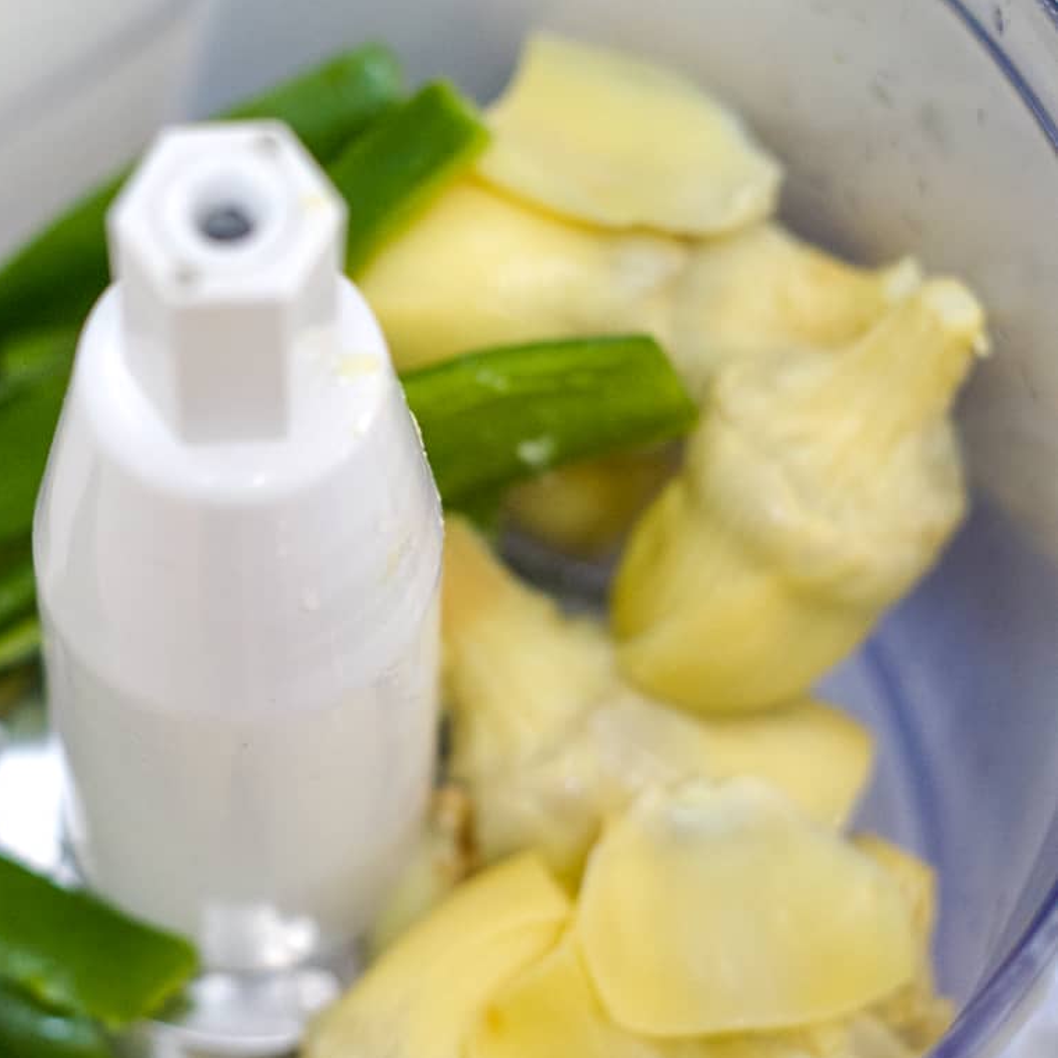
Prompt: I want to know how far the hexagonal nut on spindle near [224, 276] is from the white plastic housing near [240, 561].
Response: Around 0.038 m.

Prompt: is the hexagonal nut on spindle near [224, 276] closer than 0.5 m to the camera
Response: Yes.

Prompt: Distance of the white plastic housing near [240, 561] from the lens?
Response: Around 0.323 m.

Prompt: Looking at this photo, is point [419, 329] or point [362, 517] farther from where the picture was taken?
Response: Point [419, 329].

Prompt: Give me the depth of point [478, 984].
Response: Around 0.373 m.

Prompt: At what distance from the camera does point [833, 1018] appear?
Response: Around 0.366 m.

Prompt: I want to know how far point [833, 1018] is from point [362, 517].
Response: Around 0.083 m.

